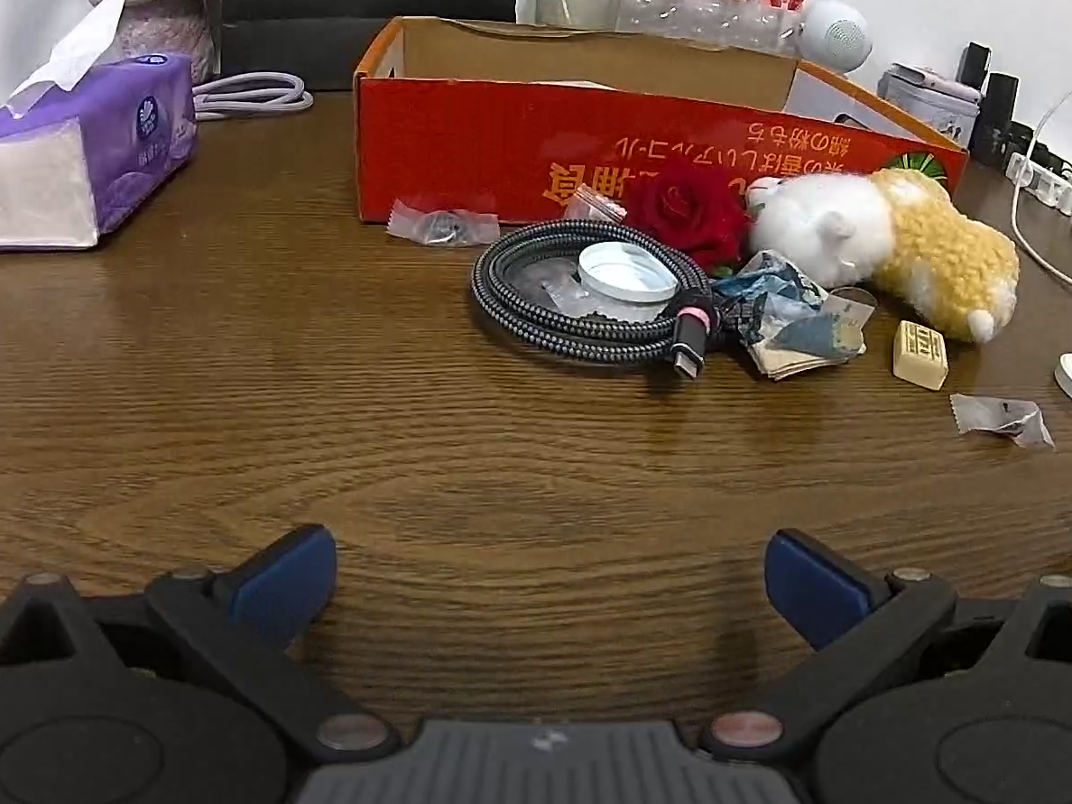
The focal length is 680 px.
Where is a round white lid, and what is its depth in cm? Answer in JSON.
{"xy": [623, 271], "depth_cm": 25.7}
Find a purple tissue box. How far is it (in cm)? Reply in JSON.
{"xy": [56, 178], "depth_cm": 24.1}
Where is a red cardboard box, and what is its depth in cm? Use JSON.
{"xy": [466, 112], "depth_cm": 27.6}
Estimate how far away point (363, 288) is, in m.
0.26
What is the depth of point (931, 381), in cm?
24.3
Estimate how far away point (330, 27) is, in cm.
49.1
